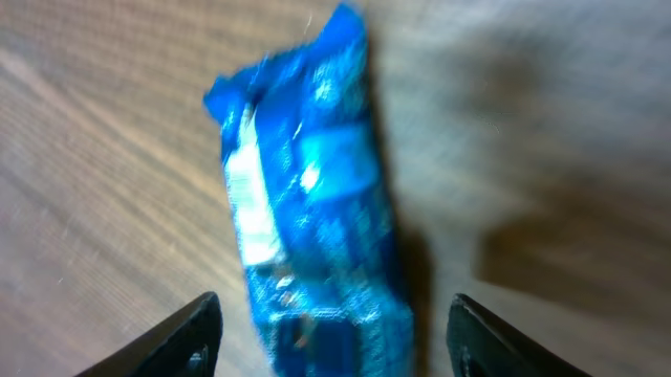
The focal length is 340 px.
How far off is point (553, 310) from point (171, 354)? (Unit: centimetres)
Answer:
10.3
How far off is point (81, 153) from point (458, 360)? (Unit: centimetres)
Answer:
19.7
How far off is point (238, 136) from point (609, 164)? (Unit: centimetres)
Answer:
9.8
